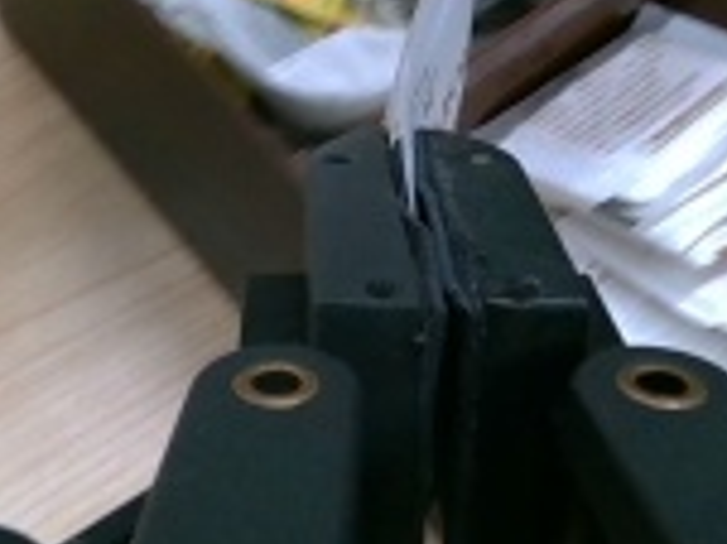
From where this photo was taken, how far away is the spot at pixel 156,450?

20.3 cm

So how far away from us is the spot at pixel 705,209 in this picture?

20.2 cm

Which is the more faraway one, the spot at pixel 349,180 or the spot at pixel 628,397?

The spot at pixel 349,180

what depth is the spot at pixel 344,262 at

8.6 cm

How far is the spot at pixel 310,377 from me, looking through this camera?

7.4 cm

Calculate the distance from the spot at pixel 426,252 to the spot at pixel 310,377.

2.1 cm

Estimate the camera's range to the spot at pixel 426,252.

9.1 cm

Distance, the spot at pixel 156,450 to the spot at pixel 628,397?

14.3 cm

